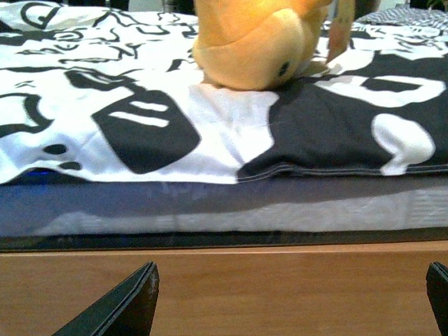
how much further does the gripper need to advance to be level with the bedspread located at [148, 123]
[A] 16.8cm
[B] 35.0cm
[A]
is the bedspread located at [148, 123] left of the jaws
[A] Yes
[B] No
[A]
